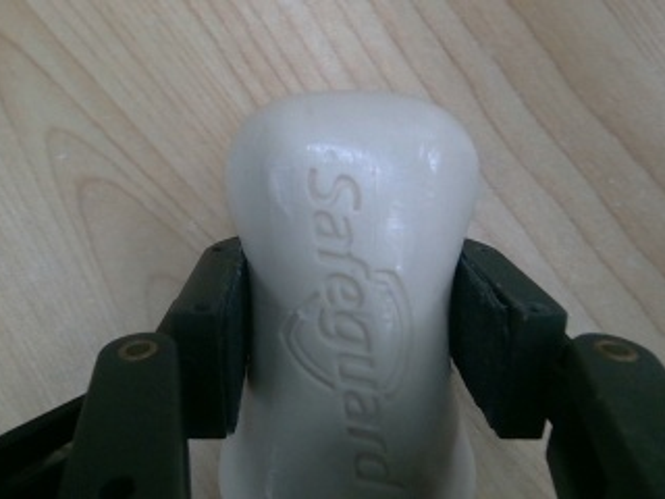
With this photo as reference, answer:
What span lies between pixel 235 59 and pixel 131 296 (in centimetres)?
6.4

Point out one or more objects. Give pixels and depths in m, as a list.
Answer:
- soap (350, 302): 0.072 m

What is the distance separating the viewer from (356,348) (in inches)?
2.82

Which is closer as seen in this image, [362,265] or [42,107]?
[362,265]

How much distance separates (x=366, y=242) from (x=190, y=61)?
7.3cm

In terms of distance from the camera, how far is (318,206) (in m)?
0.071

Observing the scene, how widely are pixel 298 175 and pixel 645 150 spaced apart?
0.092 metres

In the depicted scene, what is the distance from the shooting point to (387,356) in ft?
0.237

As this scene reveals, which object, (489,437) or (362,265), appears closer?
(362,265)

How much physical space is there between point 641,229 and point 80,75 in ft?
0.469

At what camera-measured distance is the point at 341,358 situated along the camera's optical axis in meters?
0.072

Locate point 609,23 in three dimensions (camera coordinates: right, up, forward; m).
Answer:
(0.068, 0.055, 0.113)

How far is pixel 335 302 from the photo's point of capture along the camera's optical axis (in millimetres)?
72

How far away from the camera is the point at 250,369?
0.081 meters

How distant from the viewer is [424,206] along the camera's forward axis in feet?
0.244

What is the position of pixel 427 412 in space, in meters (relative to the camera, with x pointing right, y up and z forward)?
(0.015, -0.027, 0.074)

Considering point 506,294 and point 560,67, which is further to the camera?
point 560,67

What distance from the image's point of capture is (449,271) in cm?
8.1
